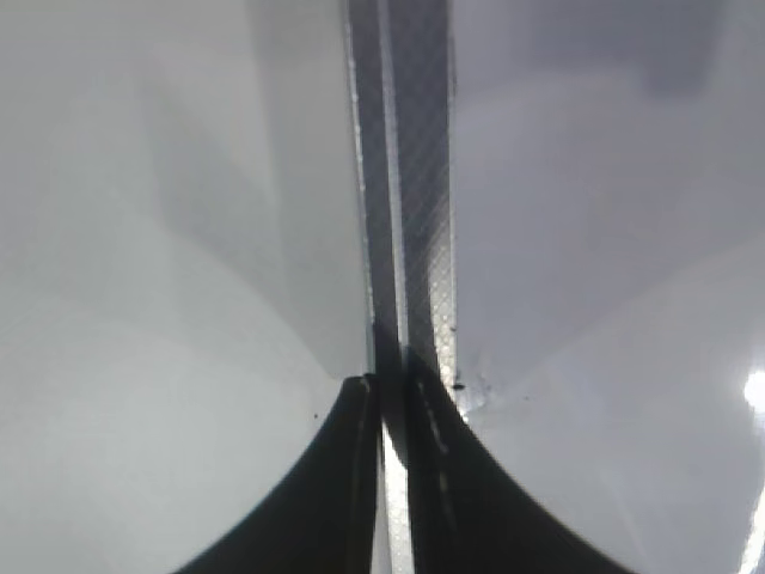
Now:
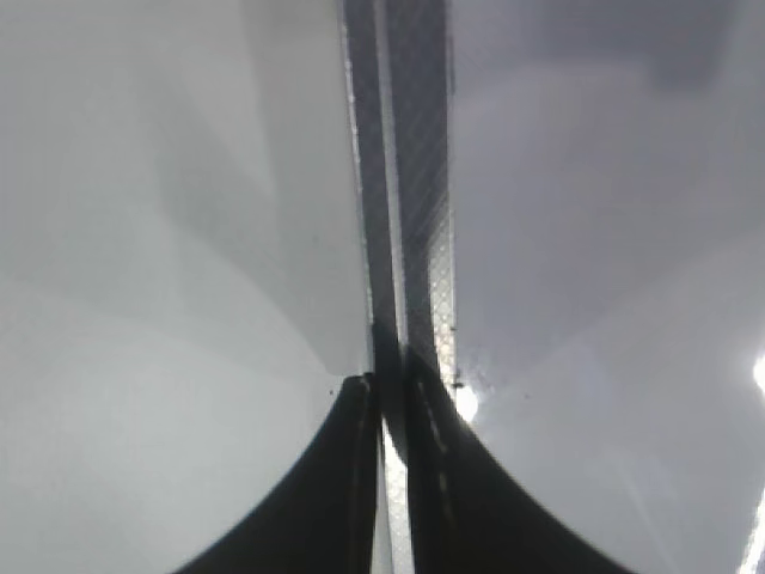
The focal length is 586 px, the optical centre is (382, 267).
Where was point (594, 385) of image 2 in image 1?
[590, 395]
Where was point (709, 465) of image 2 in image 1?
[705, 477]
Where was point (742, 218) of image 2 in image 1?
[736, 228]
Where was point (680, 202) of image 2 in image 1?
[675, 212]
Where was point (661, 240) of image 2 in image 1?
[656, 250]
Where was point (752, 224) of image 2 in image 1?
[745, 234]
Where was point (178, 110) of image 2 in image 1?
[179, 116]
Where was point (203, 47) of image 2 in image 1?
[205, 54]
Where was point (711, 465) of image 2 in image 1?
[707, 477]
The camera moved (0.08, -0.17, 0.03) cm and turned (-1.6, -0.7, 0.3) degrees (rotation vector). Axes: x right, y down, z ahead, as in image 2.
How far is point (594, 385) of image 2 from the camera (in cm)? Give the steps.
In image 1: (590, 395)
Lens distortion: small
Without the rotation = (590, 395) rotated by (1.6, 0.7, -0.3) degrees = (598, 377)
Disparity in y = 377 - 385 = -8 px, too small to triangulate
Estimated depth ≈ 12.1 cm
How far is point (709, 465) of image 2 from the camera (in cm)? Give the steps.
In image 1: (705, 477)
Lens distortion: small
Without the rotation = (705, 477) rotated by (1.6, 0.7, -0.3) degrees = (712, 458)
Disparity in y = 458 - 465 = -7 px, too small to triangulate
Estimated depth ≈ 13.2 cm
